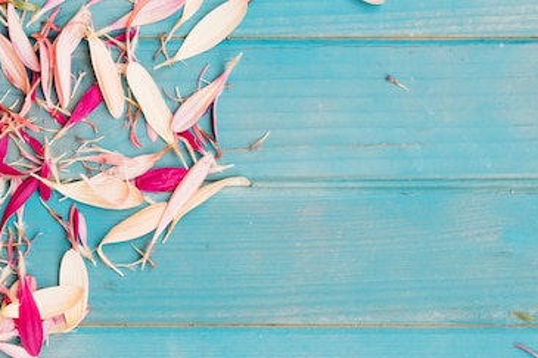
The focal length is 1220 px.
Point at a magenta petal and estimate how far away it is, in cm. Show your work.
Location: (30, 318)
Edges: (24, 276), (34, 355)
Apparent size = sqrt((34 - 24)^2 + (355 - 276)^2) = 80 px
Real size ≈ 3.4 cm
Distance from the camera = focal length * real size / apparent size = 1220 * 3.4 / 80 = 51.9 cm
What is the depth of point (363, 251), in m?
0.54
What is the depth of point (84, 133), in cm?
53.0
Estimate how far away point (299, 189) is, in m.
0.53
